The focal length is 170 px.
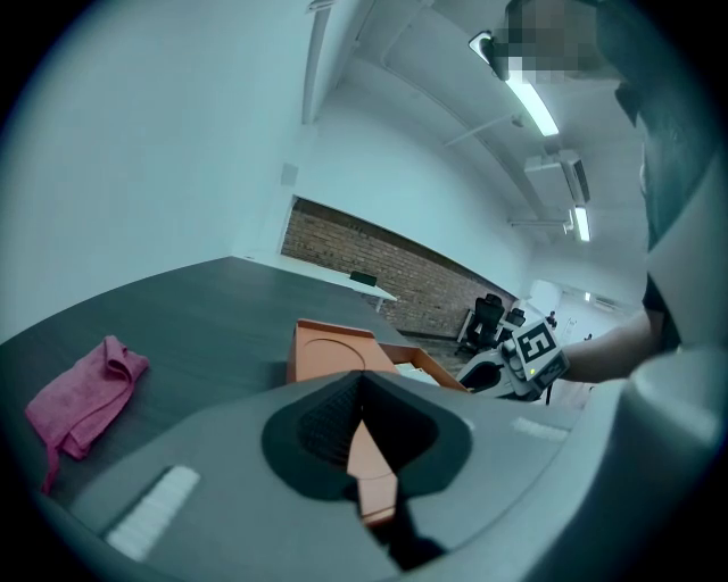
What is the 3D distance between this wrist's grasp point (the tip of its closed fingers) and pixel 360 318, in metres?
0.491

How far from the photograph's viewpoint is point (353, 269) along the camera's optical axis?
2.028 meters

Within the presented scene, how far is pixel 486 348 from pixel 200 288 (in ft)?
9.583

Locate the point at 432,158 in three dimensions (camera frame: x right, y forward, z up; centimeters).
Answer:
(95.9, 182.2, 169.5)

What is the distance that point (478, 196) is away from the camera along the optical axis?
2.176 m

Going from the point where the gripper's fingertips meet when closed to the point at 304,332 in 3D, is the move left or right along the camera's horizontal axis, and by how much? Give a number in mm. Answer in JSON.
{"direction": "left", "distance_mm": 86}

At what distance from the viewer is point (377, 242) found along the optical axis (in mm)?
2035

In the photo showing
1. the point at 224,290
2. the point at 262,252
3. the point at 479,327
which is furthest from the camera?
the point at 479,327

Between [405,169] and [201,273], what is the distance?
2.181 meters

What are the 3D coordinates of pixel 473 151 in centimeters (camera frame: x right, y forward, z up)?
(160.7, 176.2, 192.3)

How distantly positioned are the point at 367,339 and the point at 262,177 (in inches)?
48.05

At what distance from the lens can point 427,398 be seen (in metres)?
0.066

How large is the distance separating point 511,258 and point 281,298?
4.080m

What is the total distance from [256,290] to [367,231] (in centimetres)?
166.1

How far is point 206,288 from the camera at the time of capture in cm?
38.5

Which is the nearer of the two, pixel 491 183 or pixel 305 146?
pixel 305 146

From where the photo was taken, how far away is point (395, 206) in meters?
1.863

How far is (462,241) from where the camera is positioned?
2.281 meters

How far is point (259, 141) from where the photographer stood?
65.9cm

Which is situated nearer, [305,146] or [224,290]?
[224,290]

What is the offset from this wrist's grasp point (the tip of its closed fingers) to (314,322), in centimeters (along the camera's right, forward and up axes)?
(-7.6, 14.7, 0.2)

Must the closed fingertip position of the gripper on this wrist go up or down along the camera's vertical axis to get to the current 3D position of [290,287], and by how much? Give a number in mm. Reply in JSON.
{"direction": "up", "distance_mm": 60}

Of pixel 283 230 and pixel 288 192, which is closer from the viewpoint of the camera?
pixel 288 192

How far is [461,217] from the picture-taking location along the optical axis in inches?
85.47

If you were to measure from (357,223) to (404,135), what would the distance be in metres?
1.270

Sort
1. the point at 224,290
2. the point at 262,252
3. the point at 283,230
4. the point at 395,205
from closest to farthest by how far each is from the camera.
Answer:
the point at 224,290, the point at 262,252, the point at 283,230, the point at 395,205

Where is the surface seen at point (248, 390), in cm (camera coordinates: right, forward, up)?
(-14.1, 17.8, -13.0)
